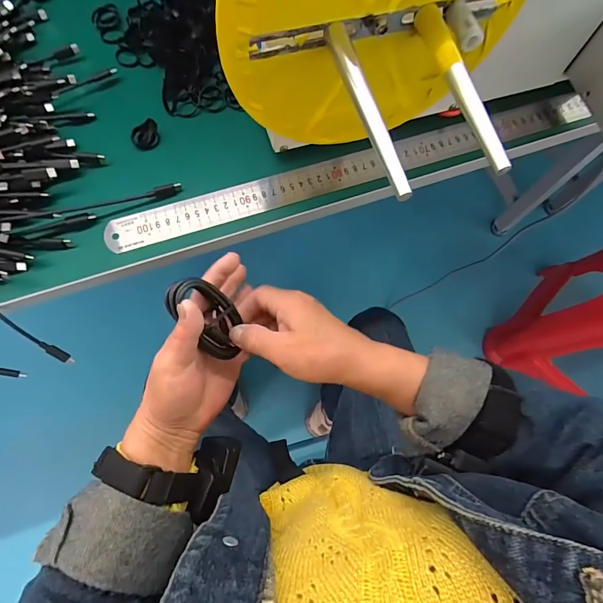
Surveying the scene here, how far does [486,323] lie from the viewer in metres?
1.284

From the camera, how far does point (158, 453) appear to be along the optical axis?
0.270 m

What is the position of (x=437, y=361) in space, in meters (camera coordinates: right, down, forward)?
(0.102, 0.045, 0.277)

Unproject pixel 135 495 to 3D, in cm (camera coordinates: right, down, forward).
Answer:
(-11.5, 13.4, 25.4)

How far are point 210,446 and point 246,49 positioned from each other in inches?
11.59

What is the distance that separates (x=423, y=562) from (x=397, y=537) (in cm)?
2.1

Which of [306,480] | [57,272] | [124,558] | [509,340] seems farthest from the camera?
[509,340]

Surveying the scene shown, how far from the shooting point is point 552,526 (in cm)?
18.9

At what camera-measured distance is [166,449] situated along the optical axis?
27.4 cm

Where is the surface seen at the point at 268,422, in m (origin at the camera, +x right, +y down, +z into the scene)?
(-0.091, 0.335, 1.023)

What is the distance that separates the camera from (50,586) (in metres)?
0.232

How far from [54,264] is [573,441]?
1.482 ft

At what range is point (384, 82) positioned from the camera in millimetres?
273

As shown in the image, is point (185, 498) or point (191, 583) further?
point (185, 498)

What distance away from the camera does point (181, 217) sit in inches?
14.51

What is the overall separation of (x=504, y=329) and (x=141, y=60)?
102.7 cm

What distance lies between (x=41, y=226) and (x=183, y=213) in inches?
5.22

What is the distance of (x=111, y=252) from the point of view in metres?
0.355

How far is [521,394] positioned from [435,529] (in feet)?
0.447

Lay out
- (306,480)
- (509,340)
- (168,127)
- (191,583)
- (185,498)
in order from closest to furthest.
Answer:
(191,583)
(185,498)
(306,480)
(168,127)
(509,340)

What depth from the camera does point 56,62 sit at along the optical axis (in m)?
0.422

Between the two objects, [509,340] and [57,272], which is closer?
[57,272]

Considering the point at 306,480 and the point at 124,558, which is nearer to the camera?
the point at 124,558
